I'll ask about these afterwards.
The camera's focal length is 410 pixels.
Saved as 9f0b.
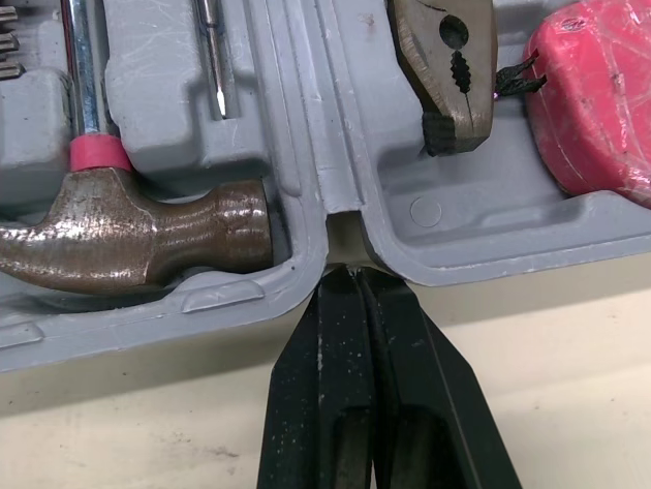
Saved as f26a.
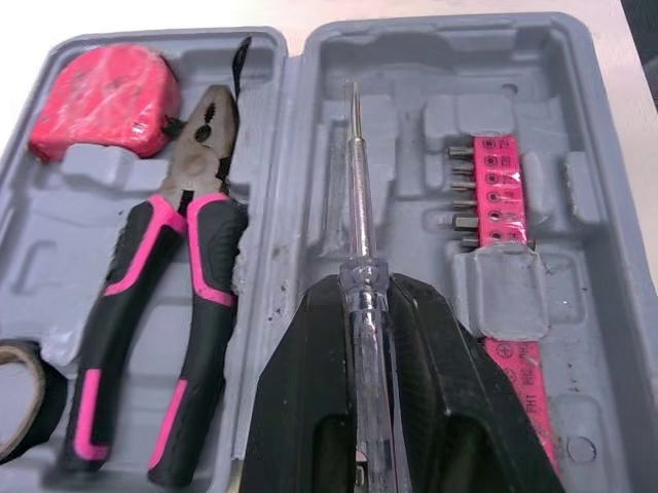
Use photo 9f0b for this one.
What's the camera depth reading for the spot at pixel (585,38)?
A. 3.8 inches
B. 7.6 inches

A.

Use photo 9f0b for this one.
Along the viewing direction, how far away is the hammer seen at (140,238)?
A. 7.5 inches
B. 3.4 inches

B.

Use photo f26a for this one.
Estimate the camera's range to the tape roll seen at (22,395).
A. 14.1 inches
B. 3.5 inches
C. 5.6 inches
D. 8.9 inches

C.

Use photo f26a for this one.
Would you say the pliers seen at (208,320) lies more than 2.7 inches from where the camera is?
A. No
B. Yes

B.

